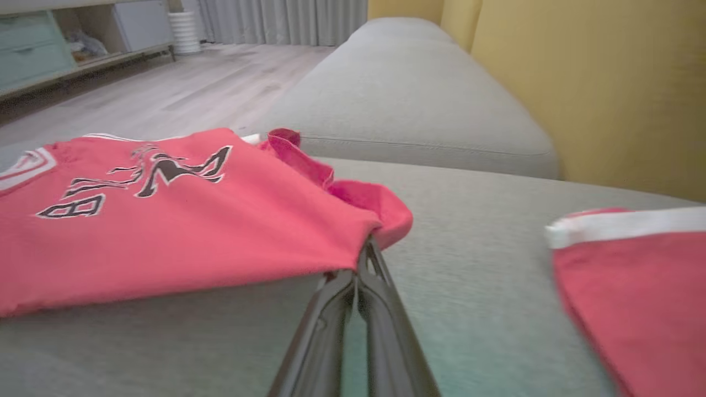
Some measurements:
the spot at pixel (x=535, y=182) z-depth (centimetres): 29.3
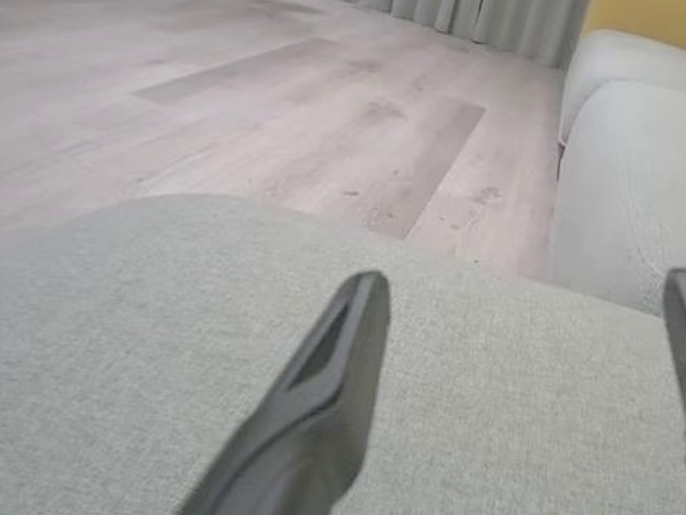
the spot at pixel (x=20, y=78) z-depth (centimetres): 163.8
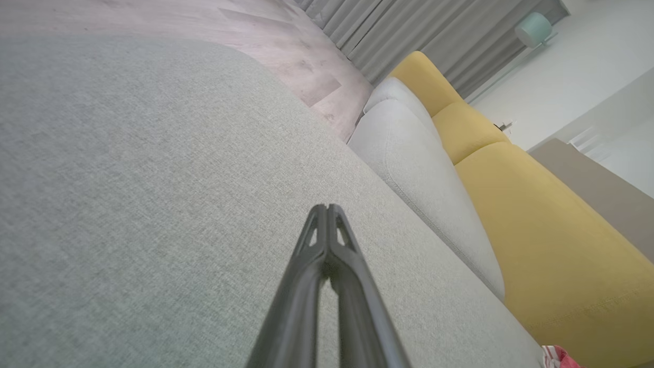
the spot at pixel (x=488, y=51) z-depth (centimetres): 308.2
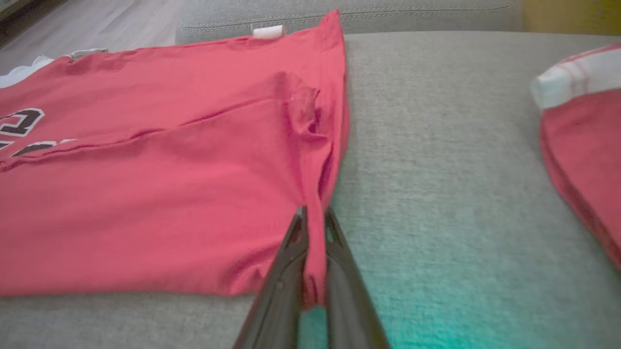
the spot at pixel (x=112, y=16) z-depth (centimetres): 134.7
